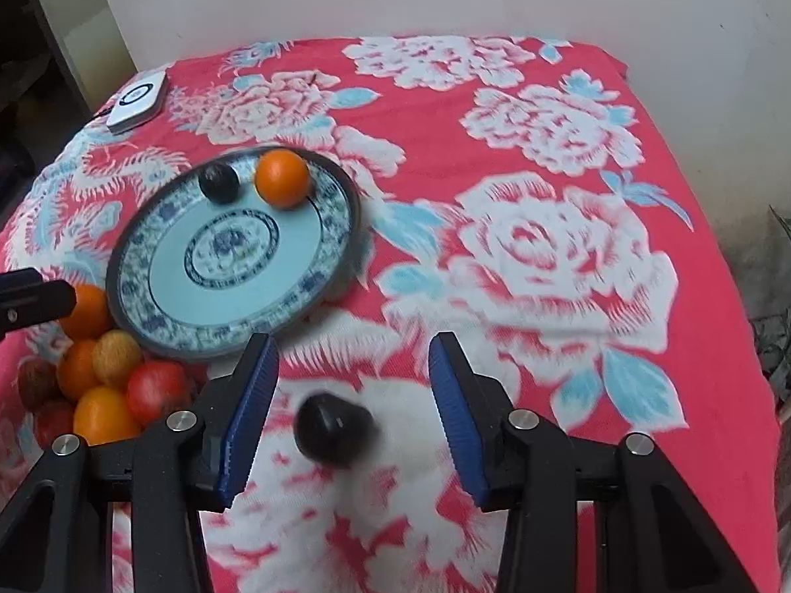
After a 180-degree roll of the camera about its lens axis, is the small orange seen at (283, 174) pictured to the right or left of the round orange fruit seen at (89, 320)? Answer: left
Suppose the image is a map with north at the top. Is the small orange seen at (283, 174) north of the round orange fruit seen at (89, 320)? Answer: yes
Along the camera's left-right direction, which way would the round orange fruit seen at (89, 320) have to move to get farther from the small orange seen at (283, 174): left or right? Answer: left
